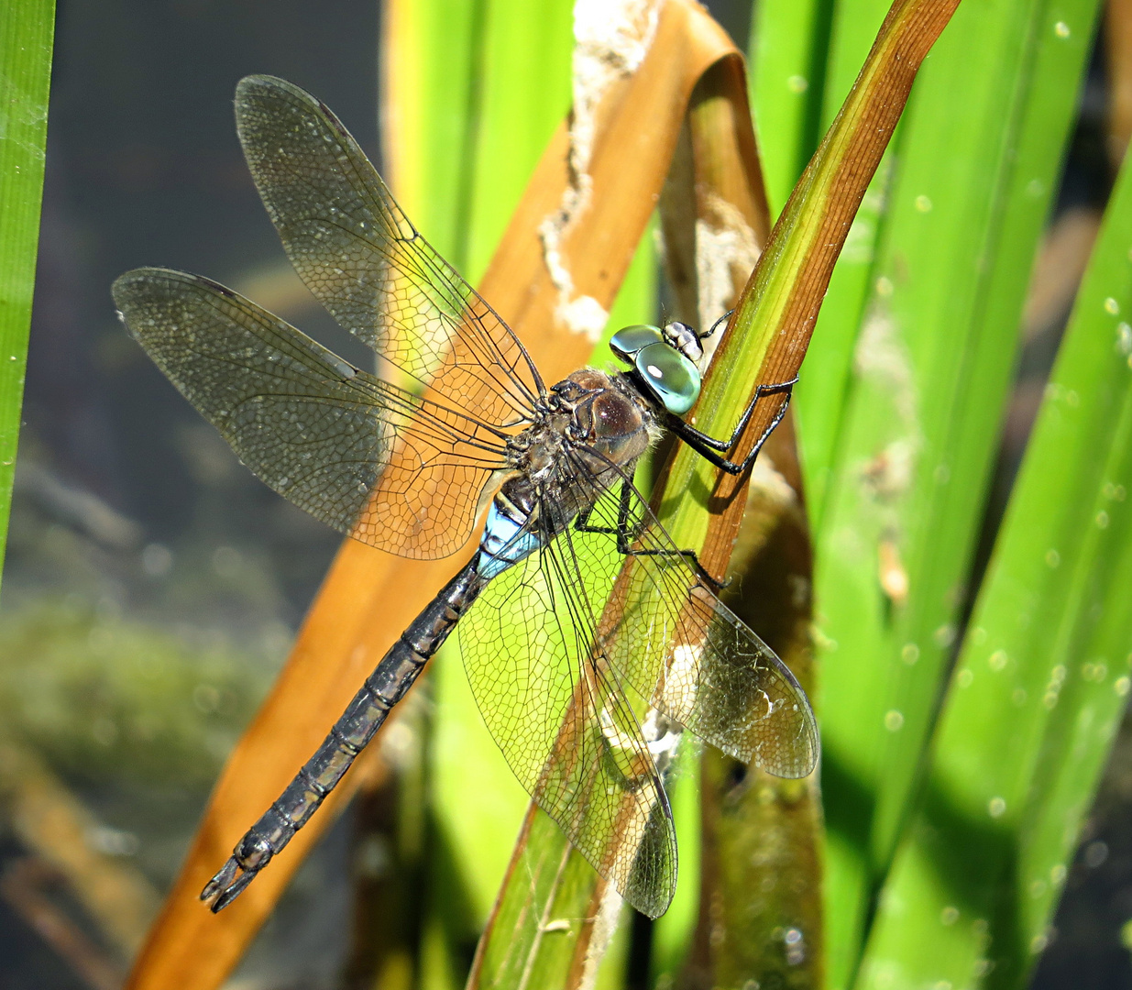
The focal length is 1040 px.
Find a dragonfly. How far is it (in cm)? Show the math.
Position in the image: (453, 461)
Endpoints: (237, 87), (674, 892)
Apparent size = sqrt((674 - 237)**2 + (892 - 87)**2) = 916 px
True size ~ 8.4 cm
Depth = focal length * true size / apparent size = 1040 * 8.4 / 916 = 9.5 cm
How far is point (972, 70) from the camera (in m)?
0.090
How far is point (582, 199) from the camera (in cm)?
8.3
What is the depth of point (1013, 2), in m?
0.088
